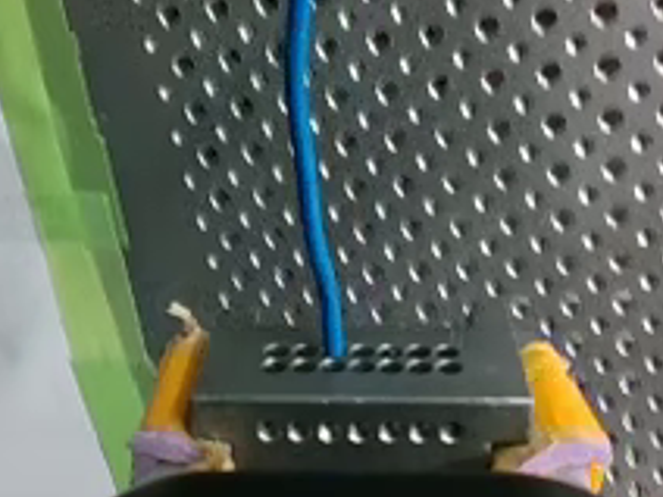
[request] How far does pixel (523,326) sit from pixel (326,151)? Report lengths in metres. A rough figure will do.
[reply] 0.11 metres
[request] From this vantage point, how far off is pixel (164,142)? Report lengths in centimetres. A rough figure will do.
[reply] 39 centimetres
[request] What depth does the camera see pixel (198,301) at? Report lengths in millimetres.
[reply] 426 millimetres
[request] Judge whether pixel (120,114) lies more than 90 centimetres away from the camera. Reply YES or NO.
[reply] NO
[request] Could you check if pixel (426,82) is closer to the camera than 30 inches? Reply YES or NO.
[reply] YES
